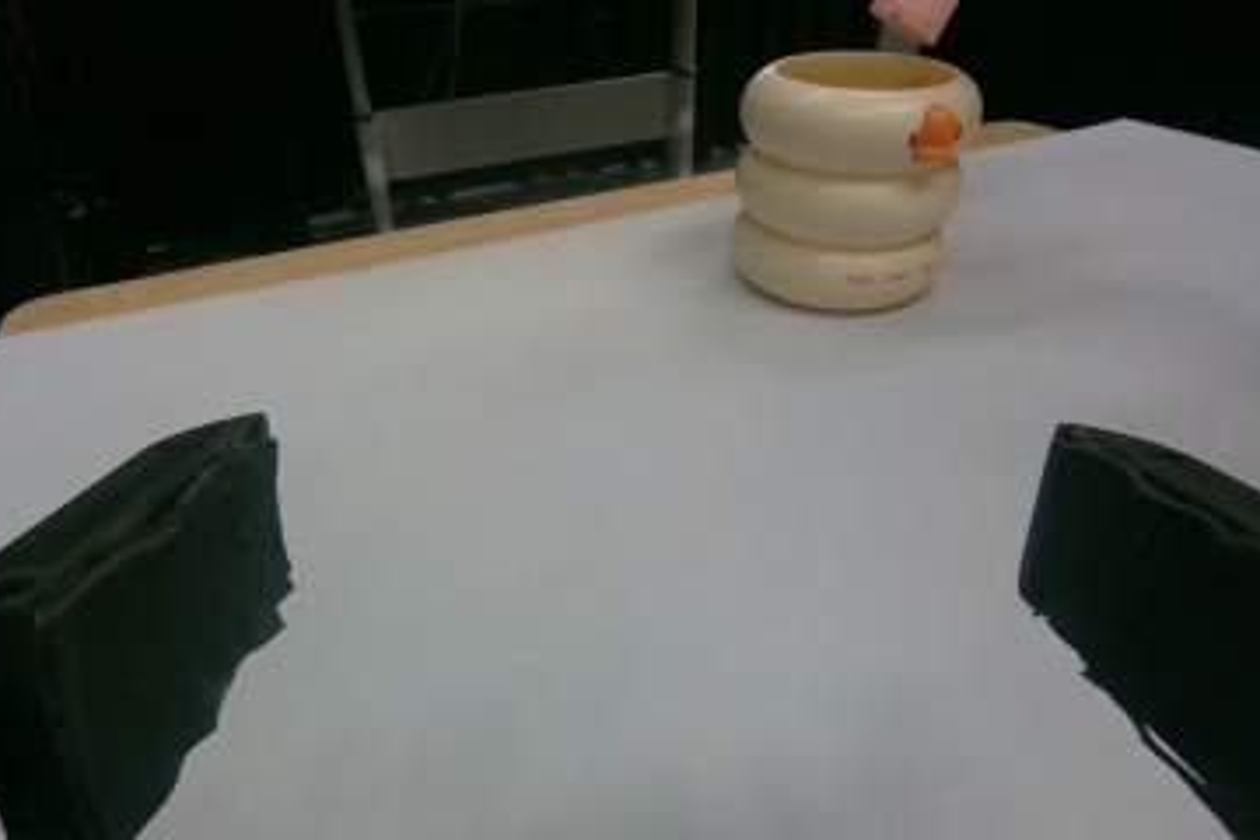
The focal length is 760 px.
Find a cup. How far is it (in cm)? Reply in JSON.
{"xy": [862, 120], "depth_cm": 30.2}
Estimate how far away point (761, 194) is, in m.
0.343
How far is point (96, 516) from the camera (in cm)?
6.6
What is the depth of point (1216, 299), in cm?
35.5
